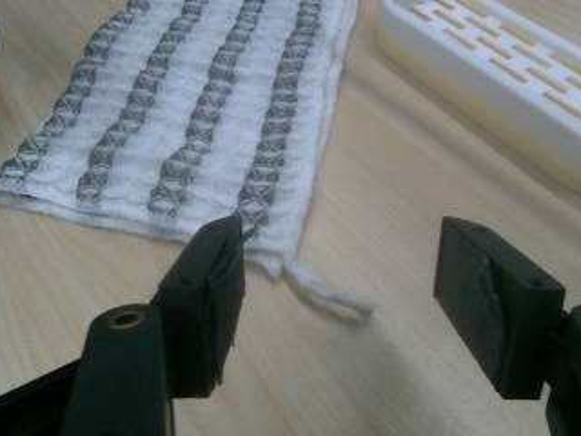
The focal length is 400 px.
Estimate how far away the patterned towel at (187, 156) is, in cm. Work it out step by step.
Real span ≈ 14.0 cm
Edges: (11, 156), (320, 156)
Span in the image = 320 - 11 = 309 px
Depth = focal length * real span / span in the image = 400 * 14.0 / 309 = 18.1 cm
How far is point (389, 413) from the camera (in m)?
0.123
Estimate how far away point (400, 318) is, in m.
0.139
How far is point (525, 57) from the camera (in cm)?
19.6
